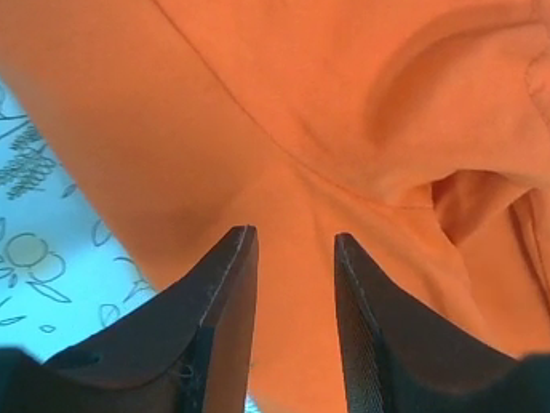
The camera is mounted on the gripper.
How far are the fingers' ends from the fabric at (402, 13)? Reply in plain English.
It measures 8.6 cm.
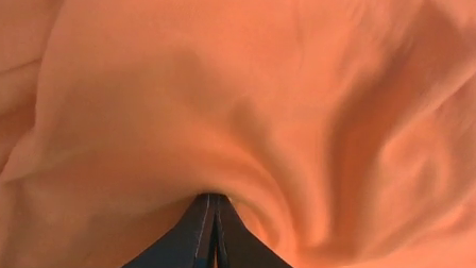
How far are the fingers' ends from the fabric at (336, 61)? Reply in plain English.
It measures 6.6 cm.
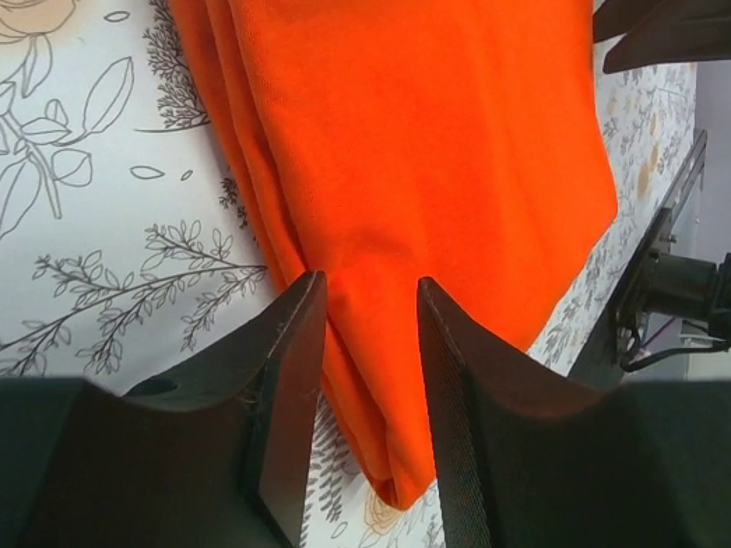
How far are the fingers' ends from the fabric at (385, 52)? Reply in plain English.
It measures 7.0 cm.
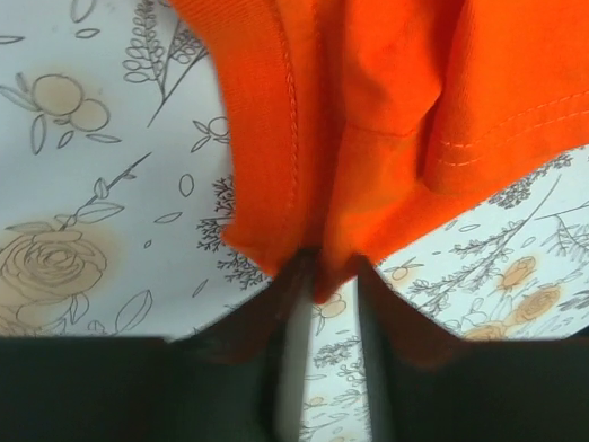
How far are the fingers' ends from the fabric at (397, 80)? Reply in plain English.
It measures 7.2 cm.
